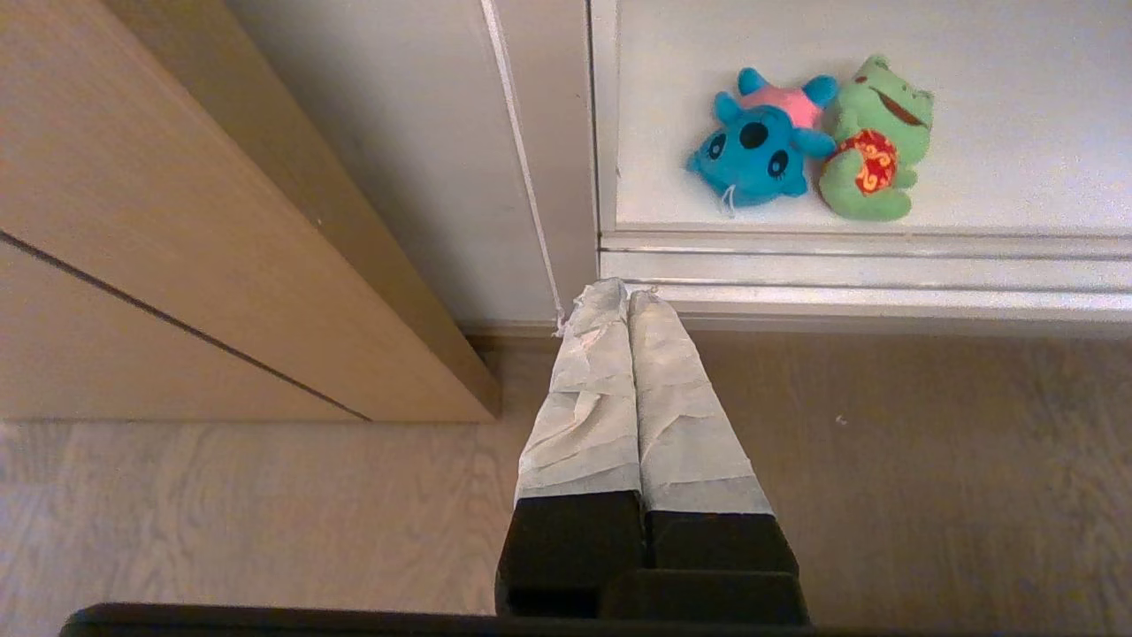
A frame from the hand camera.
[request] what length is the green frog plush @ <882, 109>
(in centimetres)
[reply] 19.5 centimetres.
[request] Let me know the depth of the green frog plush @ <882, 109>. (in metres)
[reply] 0.671 metres.
